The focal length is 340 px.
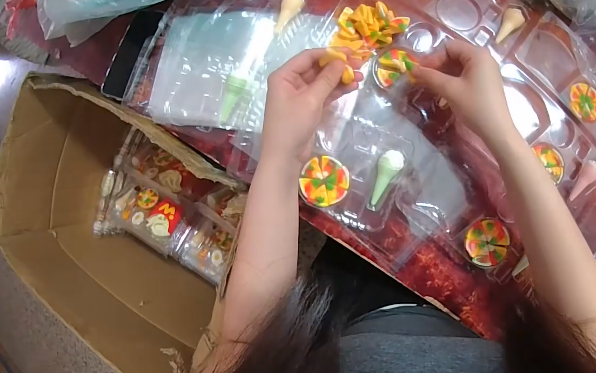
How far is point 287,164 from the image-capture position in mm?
318

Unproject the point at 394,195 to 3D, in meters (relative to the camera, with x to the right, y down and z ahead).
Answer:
(0.113, 0.010, 0.385)

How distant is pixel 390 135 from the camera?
0.39 meters

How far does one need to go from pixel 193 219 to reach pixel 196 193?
0.06 metres

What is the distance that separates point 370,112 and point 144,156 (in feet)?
1.98

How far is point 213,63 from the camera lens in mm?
413

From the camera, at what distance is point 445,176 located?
1.212 feet

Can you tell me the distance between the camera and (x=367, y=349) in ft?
0.73

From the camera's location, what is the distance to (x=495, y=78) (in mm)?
259

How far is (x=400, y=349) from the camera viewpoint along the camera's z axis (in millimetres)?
217

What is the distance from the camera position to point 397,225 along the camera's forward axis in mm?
384

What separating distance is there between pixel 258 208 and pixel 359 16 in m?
0.26

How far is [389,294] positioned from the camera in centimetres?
41.5

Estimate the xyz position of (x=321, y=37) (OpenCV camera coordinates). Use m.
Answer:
(0.022, -0.190, 0.395)

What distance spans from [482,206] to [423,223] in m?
0.08

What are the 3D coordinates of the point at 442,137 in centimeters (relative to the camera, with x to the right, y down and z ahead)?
(16.8, -6.4, 37.3)

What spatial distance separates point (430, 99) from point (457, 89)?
100 millimetres

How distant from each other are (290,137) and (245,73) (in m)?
0.16
